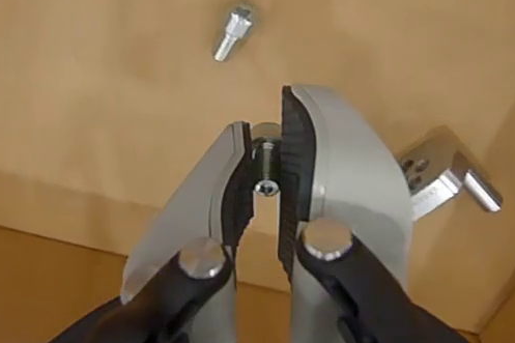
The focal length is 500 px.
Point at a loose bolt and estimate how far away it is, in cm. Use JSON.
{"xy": [231, 30], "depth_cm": 16.9}
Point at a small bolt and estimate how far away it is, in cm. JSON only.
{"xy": [263, 167], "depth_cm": 12.6}
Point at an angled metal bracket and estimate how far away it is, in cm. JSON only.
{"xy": [449, 184], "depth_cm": 17.6}
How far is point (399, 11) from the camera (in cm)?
17.1
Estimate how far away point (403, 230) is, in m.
0.102
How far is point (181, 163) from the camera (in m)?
0.201
